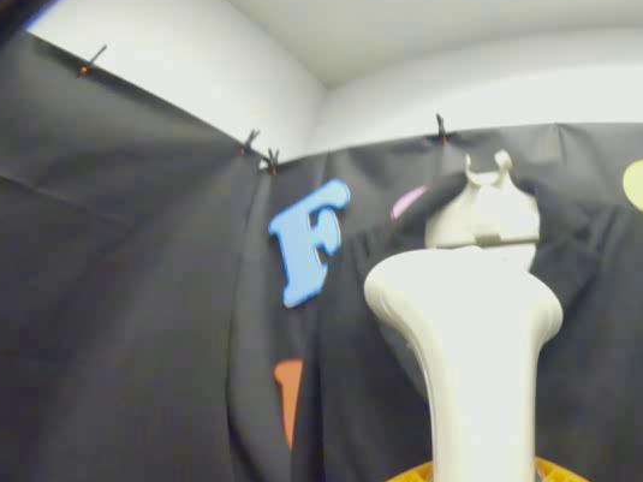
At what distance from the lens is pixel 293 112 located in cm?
191.6

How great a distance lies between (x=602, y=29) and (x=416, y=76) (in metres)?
0.88

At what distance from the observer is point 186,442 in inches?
31.51

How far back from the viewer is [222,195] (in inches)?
46.69

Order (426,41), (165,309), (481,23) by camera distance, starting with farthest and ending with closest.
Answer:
(426,41) > (481,23) > (165,309)

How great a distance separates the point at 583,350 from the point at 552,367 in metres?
0.03

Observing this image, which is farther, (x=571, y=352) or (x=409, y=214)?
(x=409, y=214)

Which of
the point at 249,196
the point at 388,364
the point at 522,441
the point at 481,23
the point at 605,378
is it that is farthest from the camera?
the point at 481,23

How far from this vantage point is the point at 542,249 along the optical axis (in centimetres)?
33.1

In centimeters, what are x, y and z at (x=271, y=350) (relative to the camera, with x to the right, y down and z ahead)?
(-14.2, 30.4, 97.8)

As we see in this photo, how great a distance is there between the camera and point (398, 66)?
1837 mm

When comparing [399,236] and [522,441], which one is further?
[399,236]

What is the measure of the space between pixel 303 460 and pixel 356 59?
2064 millimetres

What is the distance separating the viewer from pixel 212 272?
3.476ft

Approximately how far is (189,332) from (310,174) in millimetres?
632

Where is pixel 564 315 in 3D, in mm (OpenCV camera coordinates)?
(211, 72, 292)

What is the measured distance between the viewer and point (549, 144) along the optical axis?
0.88 metres

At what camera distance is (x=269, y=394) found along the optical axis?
3.004 feet

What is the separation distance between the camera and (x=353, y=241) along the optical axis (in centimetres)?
50.6

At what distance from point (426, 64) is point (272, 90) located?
737mm

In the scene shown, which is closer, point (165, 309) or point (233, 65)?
point (165, 309)

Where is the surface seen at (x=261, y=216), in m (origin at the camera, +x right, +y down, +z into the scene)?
(-0.190, -0.088, 1.219)

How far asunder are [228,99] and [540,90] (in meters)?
1.25
